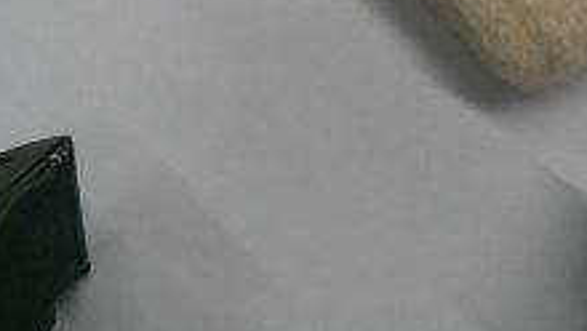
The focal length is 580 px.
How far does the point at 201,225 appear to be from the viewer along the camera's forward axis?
0.103 m

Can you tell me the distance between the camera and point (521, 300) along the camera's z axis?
97 mm

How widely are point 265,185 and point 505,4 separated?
5.4 cm

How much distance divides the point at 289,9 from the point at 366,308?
0.063m

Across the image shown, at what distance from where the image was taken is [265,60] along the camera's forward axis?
4.57 inches

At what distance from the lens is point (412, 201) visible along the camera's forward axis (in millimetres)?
104

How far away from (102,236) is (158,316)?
1.8 cm

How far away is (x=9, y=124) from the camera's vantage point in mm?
112

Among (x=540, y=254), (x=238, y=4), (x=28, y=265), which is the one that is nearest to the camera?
(x=28, y=265)

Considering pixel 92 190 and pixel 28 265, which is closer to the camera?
pixel 28 265

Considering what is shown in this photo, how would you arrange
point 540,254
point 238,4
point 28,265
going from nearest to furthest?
1. point 28,265
2. point 540,254
3. point 238,4

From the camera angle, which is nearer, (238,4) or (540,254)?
(540,254)

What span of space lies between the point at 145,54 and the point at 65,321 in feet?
0.173

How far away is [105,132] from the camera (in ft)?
0.362

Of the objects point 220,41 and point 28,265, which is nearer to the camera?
point 28,265

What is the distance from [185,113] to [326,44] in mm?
32

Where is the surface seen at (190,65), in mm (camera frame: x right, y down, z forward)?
(-21, -20, 116)

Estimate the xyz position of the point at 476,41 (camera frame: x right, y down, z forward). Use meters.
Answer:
(0.033, -0.023, 0.104)

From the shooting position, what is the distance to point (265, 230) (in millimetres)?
103

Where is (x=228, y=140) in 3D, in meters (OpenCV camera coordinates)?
(-0.012, -0.005, 0.109)

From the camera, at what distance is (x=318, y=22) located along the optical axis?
0.392ft

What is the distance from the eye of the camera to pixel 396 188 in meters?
0.105
